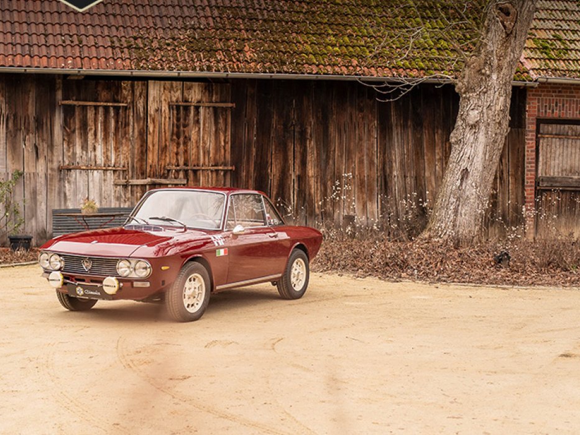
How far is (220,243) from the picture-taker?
10.0m

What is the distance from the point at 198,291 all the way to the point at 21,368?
8.89ft

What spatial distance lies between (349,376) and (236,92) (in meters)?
11.0

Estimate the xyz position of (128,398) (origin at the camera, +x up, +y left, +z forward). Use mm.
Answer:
(-1132, 1005, 6343)

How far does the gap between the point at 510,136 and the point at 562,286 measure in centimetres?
626

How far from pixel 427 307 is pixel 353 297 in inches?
40.6

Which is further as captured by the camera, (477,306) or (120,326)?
(477,306)

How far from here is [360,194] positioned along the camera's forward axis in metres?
18.3

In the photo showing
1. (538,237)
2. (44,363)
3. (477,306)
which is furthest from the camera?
(538,237)

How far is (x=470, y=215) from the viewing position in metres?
15.4

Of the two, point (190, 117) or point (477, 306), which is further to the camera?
point (190, 117)

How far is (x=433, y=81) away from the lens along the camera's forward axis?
689 inches

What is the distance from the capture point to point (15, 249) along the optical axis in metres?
16.3

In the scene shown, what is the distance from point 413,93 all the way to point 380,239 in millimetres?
2988

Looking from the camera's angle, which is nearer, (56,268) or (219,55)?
(56,268)

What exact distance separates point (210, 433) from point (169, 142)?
12261 mm

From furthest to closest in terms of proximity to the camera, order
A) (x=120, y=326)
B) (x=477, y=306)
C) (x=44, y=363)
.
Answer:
(x=477, y=306), (x=120, y=326), (x=44, y=363)

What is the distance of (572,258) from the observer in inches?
546

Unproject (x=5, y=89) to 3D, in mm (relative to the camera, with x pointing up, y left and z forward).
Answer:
(2099, 4655, 16628)

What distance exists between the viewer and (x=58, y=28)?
17.2 m

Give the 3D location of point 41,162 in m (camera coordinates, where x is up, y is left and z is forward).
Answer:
(0.91, 4.11, 16.79)

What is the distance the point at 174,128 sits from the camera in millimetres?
17334

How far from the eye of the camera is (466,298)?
1173 centimetres
